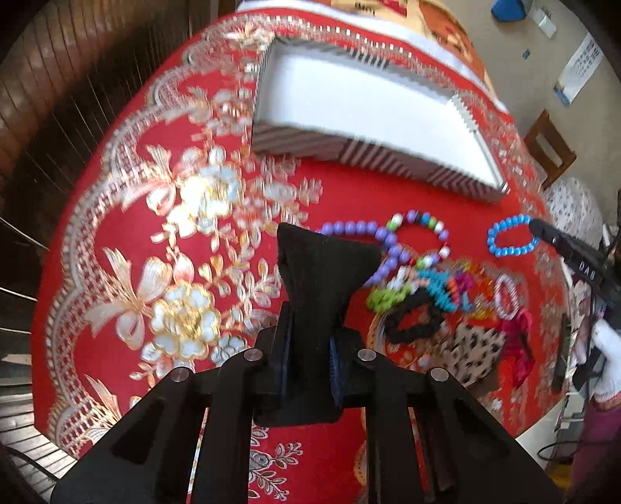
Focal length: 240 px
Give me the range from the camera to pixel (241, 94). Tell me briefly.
The camera sees pixel (241, 94) at a depth of 0.218 metres.
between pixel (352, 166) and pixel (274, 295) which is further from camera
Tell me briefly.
Between pixel (352, 166) and pixel (274, 295), the one lying at greater depth is pixel (352, 166).
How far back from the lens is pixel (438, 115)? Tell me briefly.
Seen from the camera, pixel (438, 115) lies at a depth of 0.302 metres.
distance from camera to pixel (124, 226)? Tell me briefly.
Pixel (124, 226) lies at roughly 0.148 metres from the camera.
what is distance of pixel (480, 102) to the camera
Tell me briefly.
Pixel (480, 102) appears at a camera distance of 0.359 metres.
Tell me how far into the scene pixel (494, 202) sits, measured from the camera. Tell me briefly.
In this image, the depth of pixel (494, 202) is roughly 0.255 metres.
